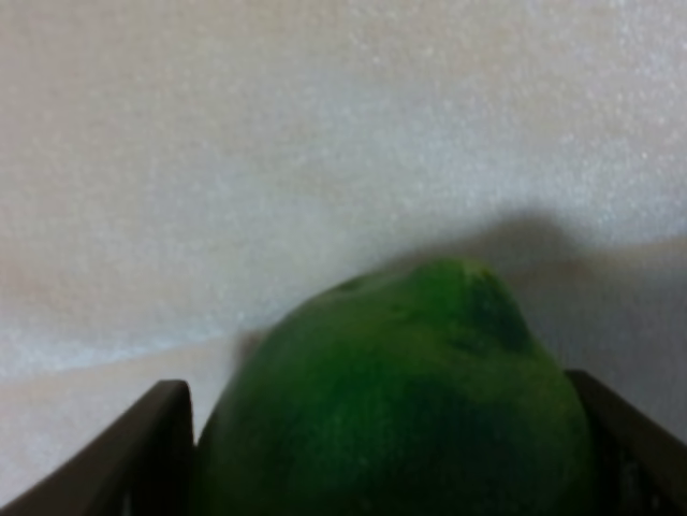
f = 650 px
What distance is the fruit at (397, 398) from the camera at in inches? Format: JSON
Answer: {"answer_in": 3.3}
What depth would a depth sensor at the camera report for point (196, 36) in inches? Format: JSON
Answer: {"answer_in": 4.8}
When you look at this picture and think about how far things are from the camera, which would you say is nearer, point (659, 470) or point (192, 395)? Format: JSON
Answer: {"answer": "point (659, 470)"}
